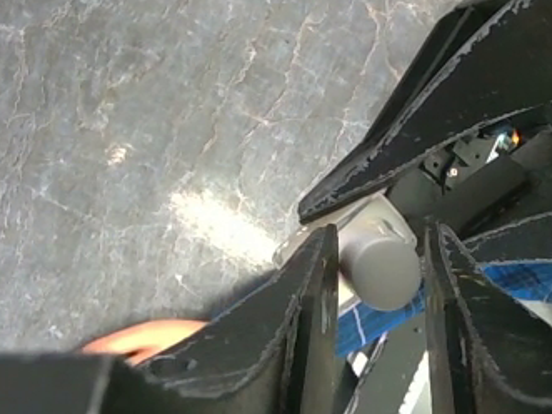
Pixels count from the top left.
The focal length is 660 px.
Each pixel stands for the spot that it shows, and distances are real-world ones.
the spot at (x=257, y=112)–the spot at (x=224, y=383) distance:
525mm
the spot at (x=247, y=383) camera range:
69mm
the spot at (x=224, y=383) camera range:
70mm
